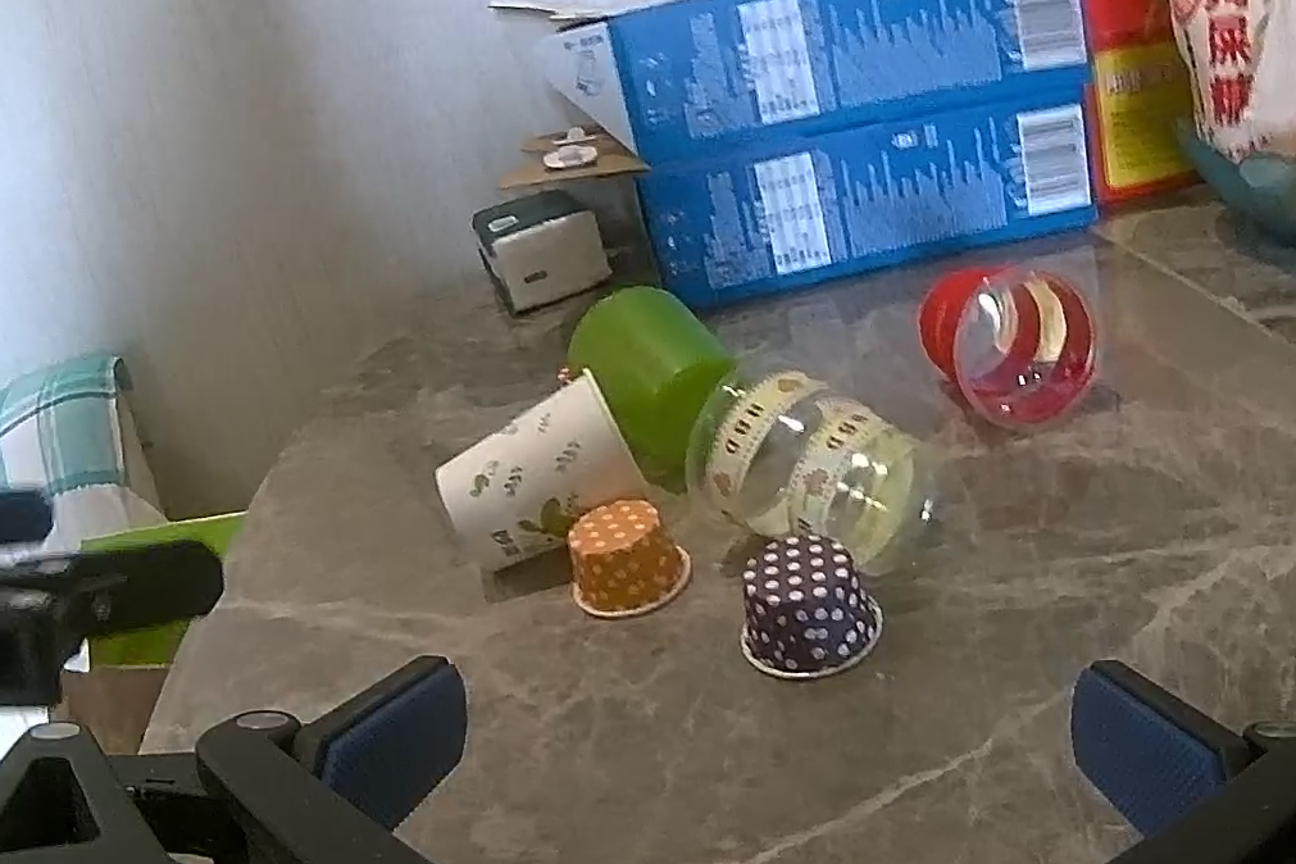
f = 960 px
(1) Can you tell me whether the grey marble table located at 1233,562 or the small green-white box located at 536,245 is closer to the camera?
a: the grey marble table
b: the small green-white box
Solution: a
(2) Tell me the distance from the viewpoint to the green cup located at 648,360.
a: 44.1 cm
b: 25.1 cm
Solution: a
(3) The white leaf-print paper cup located at 536,471 — depth?
a: 66.0 cm
b: 22.4 cm
c: 38.5 cm
d: 13.1 cm
Solution: c
(4) What width must the gripper clear to close on the white leaf-print paper cup located at 536,471?
a: 10.3 cm
b: 2.4 cm
c: 5.0 cm
d: 1.2 cm
Solution: c
